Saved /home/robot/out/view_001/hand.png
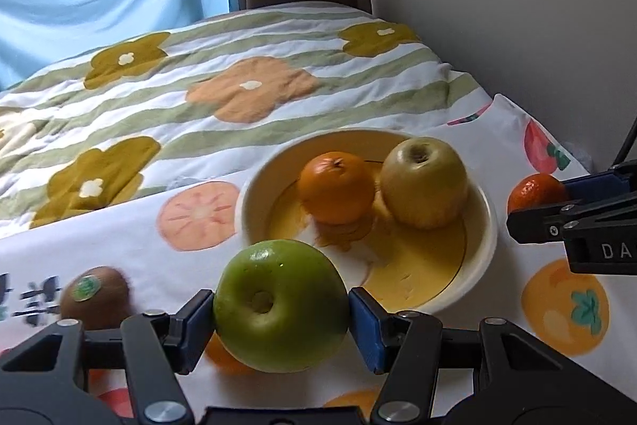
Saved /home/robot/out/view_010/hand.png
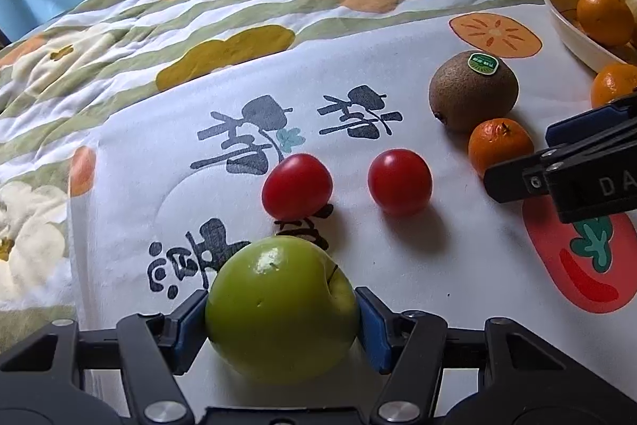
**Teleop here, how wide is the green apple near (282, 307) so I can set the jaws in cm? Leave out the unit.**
5

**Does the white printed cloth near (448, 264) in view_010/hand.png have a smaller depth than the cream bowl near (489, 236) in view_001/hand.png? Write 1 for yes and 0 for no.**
1

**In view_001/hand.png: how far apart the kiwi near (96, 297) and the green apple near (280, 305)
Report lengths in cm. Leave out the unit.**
19

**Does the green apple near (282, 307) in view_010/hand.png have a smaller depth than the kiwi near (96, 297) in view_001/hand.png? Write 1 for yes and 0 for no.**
1

